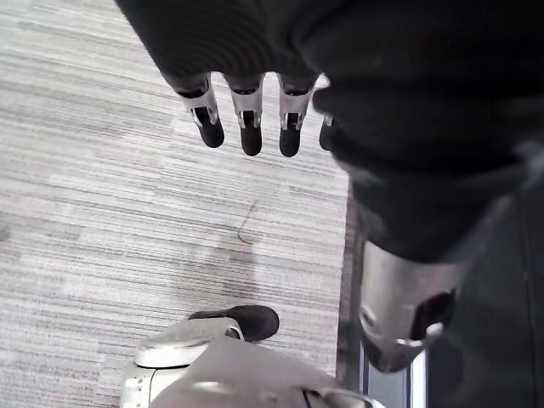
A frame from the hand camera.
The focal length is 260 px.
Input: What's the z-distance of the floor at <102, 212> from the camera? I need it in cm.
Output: I'd estimate 54.8 cm.
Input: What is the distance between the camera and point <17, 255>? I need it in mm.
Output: 502 mm or so.
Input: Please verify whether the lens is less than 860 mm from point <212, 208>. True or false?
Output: true
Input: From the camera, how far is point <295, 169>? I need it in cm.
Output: Point <295, 169> sits about 63.9 cm away.
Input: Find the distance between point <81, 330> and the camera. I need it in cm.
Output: Looks like 48.4 cm.
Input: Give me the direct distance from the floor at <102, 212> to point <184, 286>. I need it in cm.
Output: Best guess: 23.7 cm.
